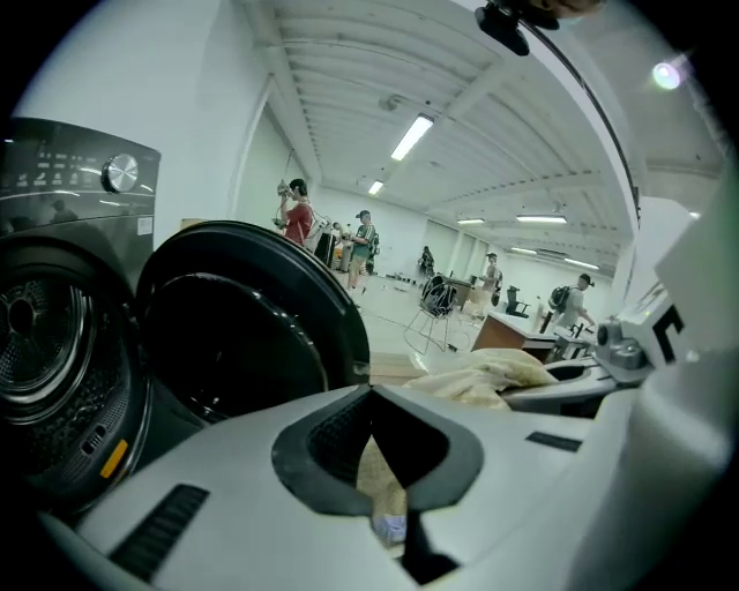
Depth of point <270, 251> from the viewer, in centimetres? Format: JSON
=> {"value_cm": 19.0}
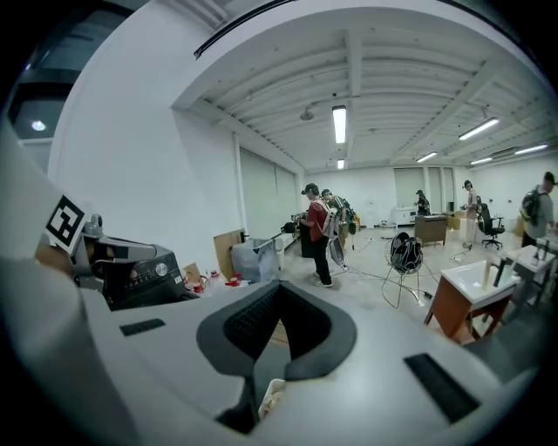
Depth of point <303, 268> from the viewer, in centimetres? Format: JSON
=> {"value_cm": 269.6}
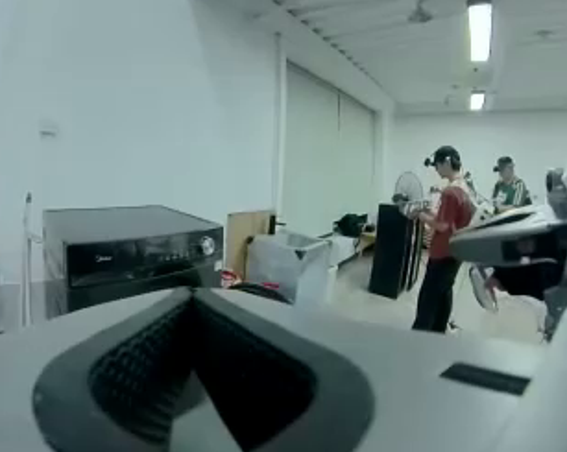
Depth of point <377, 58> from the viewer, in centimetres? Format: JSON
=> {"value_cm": 360.3}
